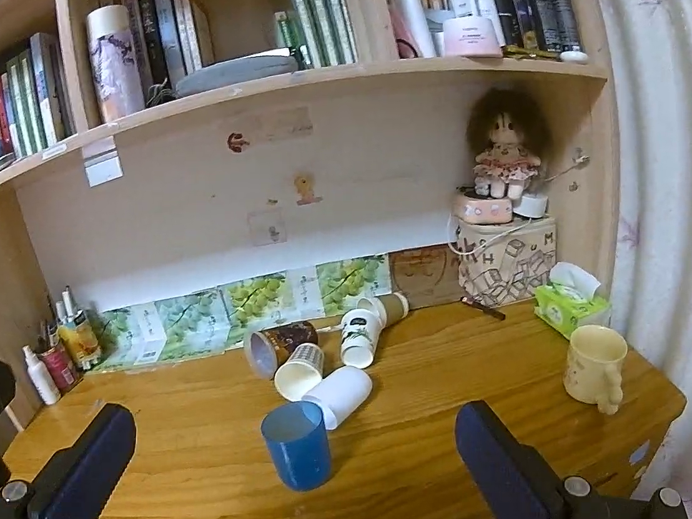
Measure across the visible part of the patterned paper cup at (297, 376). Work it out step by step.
Actual size ≈ 9.4 cm
Endpoints: (282, 395), (321, 349)
Size in pixels = √((321 - 282)² + (395 - 349)²) = 60 px
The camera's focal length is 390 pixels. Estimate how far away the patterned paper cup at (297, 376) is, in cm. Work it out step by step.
Depth = focal length × actual size / size in pixels = 390 × 9.4 / 60 = 61.1 cm
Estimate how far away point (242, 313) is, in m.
0.825
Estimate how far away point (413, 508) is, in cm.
36.0
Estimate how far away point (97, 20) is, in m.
0.357
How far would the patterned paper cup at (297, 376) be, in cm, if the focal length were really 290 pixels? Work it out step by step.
Depth = focal length × actual size / size in pixels = 290 × 9.4 / 60 = 45.4 cm
